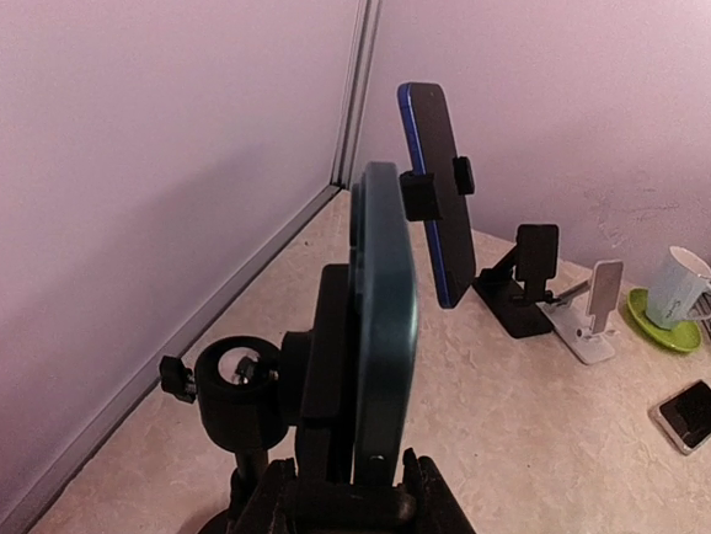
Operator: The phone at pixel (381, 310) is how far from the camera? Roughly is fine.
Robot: 0.06 metres.
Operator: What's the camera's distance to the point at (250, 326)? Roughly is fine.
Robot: 0.44 metres.
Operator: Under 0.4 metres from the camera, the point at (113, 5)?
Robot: Yes.
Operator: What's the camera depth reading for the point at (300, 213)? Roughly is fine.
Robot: 0.67 metres.
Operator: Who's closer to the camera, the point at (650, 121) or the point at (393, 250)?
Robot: The point at (393, 250).
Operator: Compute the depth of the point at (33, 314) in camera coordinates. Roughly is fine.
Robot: 0.23 metres.
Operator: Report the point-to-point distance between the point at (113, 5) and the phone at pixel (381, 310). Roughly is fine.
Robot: 0.28 metres.
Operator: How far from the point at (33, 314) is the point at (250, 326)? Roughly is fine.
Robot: 0.23 metres.
